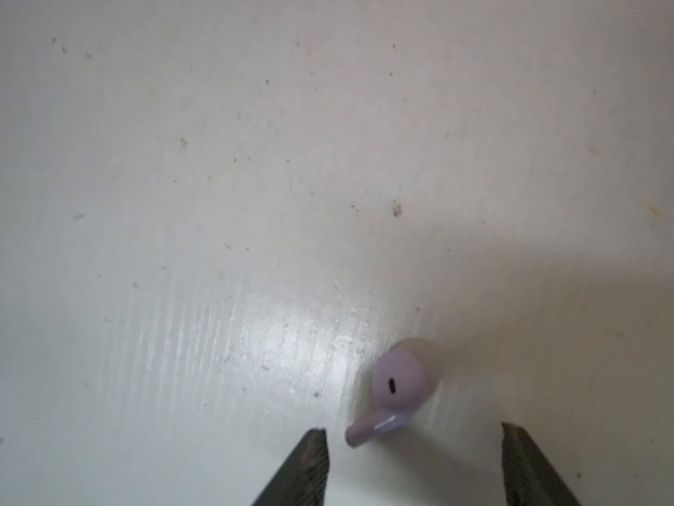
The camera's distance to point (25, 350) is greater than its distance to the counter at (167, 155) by 3.0cm.
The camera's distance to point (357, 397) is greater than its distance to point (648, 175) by 3.5cm.
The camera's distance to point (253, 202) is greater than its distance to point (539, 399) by 2.5cm.
